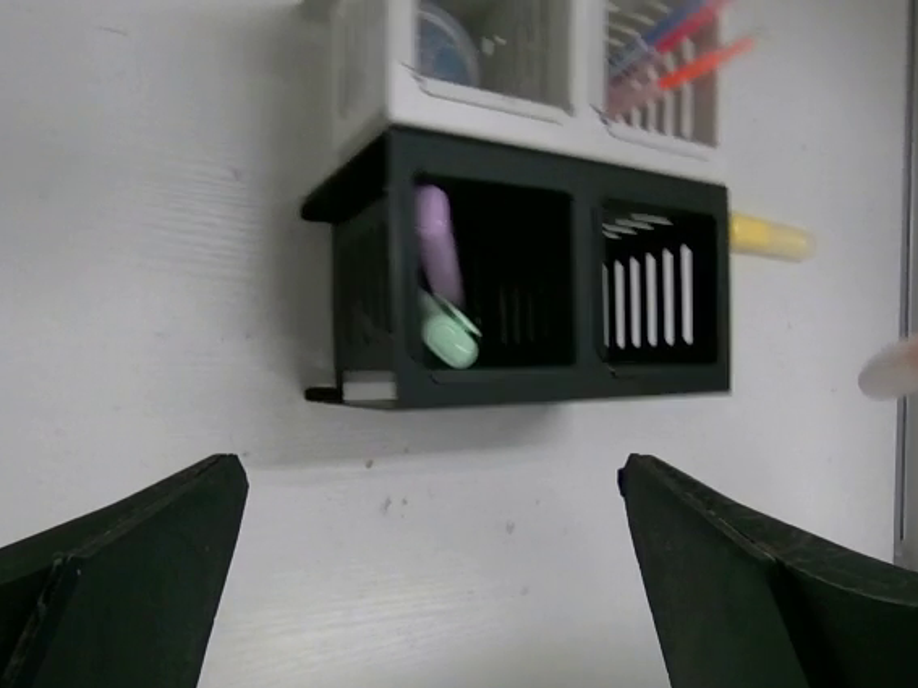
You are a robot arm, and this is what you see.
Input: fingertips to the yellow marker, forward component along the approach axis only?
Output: 33.0 centimetres
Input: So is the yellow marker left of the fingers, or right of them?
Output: right
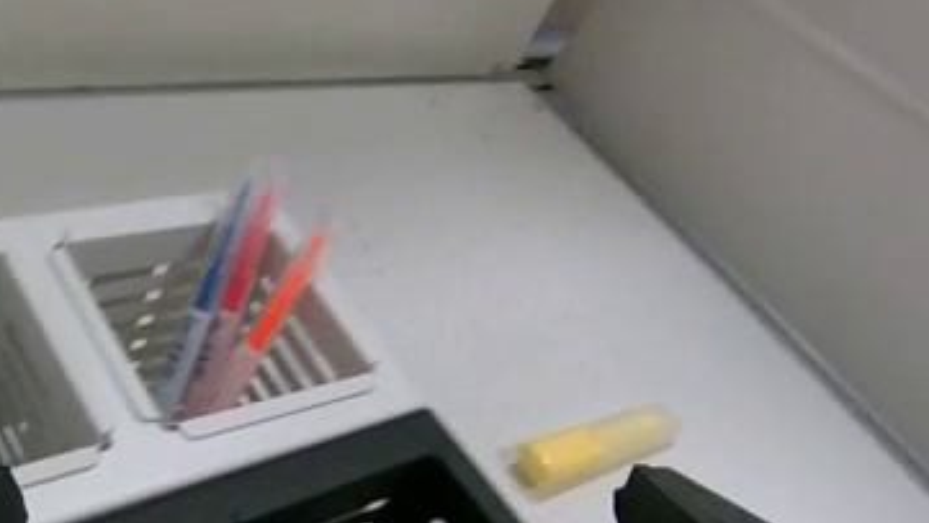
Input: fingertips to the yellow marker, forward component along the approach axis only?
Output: 19.2 centimetres
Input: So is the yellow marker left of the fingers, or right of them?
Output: right
